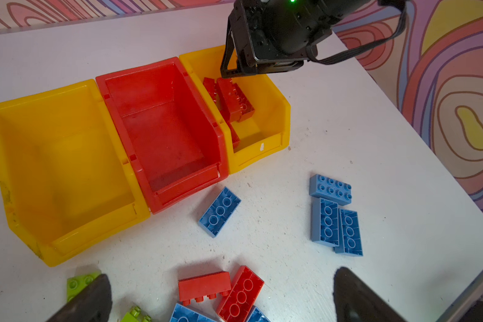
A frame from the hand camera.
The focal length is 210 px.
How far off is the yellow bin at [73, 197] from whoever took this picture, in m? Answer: 0.286 m
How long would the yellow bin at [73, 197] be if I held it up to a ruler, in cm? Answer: 18.3 cm
